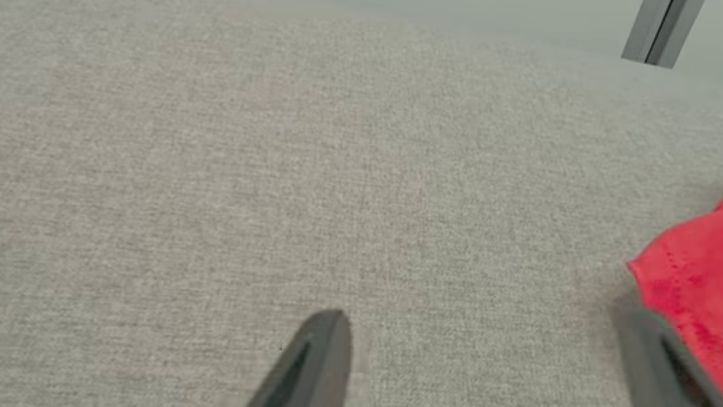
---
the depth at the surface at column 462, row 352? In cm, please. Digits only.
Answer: 18.6
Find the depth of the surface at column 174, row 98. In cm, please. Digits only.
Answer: 27.6
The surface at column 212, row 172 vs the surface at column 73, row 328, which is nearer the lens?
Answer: surface at column 73, row 328
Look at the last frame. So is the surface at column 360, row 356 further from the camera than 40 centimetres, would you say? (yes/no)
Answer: no
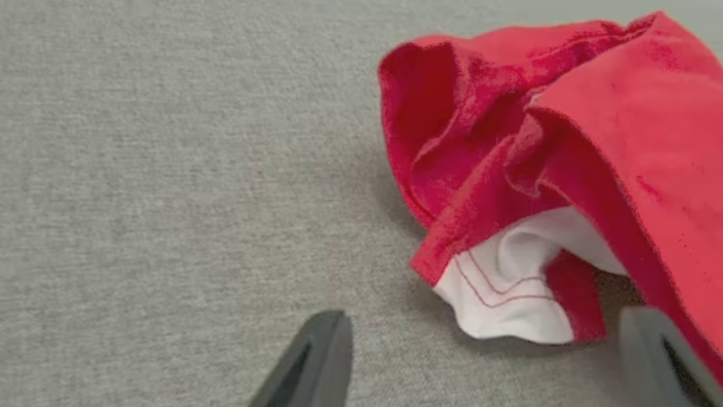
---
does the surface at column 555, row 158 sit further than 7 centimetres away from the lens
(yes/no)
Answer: yes
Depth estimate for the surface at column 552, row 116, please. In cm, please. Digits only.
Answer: 14.8
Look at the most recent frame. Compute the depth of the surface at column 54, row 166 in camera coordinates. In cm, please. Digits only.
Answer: 19.7
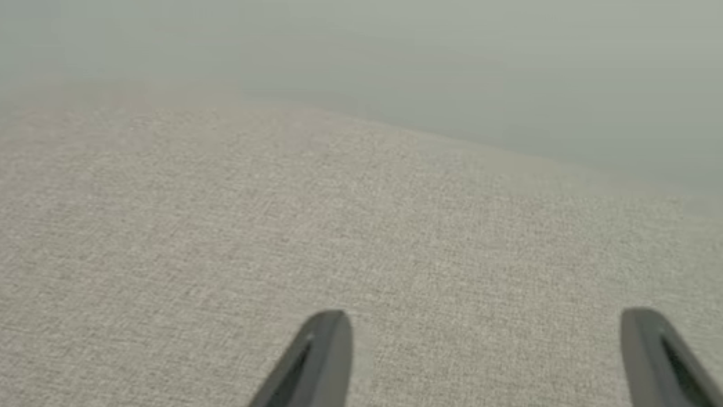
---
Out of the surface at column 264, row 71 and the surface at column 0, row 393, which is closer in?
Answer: surface at column 0, row 393
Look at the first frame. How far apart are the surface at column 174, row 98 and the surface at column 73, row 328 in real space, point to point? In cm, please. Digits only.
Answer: 11.5
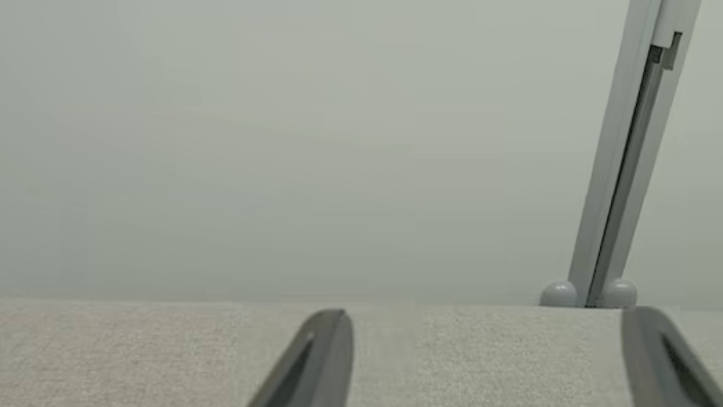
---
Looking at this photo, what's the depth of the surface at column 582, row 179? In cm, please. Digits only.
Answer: 65.4
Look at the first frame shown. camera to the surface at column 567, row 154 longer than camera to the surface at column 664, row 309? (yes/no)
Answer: yes
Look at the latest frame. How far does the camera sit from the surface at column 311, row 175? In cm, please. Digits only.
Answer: 64.7
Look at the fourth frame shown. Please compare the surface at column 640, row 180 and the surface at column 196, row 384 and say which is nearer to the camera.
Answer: surface at column 196, row 384
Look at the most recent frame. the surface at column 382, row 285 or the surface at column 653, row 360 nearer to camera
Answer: surface at column 653, row 360
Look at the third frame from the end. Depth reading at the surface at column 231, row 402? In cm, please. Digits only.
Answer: 14.9
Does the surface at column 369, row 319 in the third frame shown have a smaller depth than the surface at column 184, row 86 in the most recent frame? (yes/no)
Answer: yes
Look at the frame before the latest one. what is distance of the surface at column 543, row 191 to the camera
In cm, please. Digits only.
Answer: 38.9
